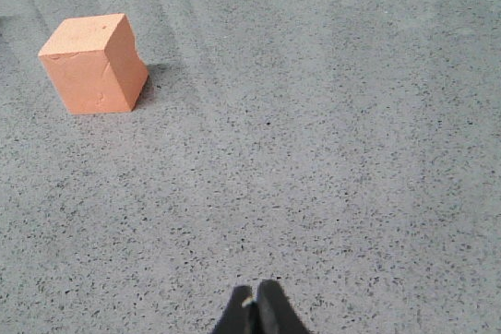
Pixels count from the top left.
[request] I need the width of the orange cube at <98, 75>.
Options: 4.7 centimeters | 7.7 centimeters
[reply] 7.7 centimeters
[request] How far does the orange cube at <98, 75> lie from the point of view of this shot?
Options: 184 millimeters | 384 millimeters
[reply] 384 millimeters
